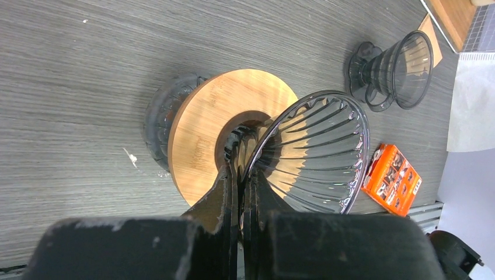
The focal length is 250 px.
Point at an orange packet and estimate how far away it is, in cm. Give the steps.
Pixel: (392, 179)
Edges: (381, 204), (403, 155)
Size in the image = √((403 − 381)² + (204 − 155)²) = 54 px
Actual size ≈ 10.6 cm
Depth = focal length × actual size / size in the image = 250 × 10.6 / 54 = 49.1 cm
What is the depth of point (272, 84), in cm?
19.0
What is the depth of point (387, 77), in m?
0.336
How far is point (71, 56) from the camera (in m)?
0.209
